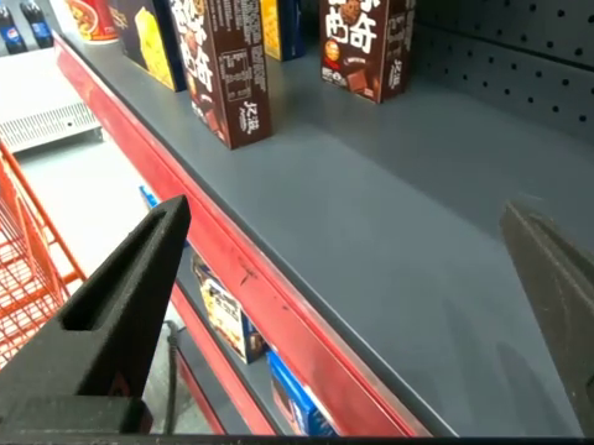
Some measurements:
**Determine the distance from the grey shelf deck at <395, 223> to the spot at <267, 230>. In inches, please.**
3.9in

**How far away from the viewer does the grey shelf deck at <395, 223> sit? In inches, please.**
12.2in

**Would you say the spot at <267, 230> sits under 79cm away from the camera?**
Yes

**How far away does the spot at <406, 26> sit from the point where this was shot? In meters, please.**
0.419m

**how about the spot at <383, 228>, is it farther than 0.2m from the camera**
Yes

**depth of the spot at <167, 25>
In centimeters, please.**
44.3cm

